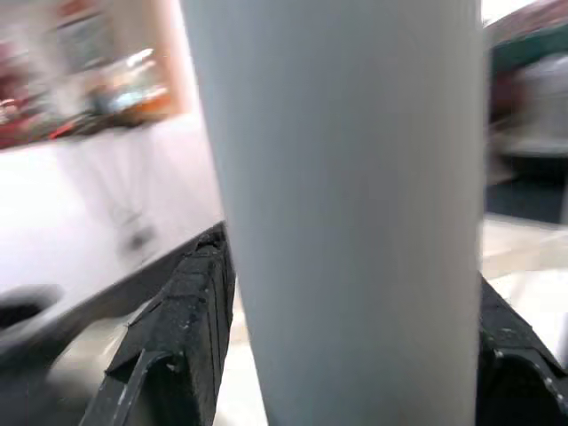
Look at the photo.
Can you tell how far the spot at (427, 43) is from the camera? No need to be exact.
Looks like 5 centimeters.
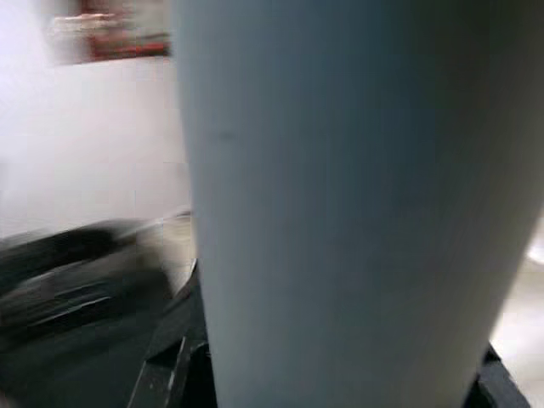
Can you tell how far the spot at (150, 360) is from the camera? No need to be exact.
Looks like 7 centimeters.
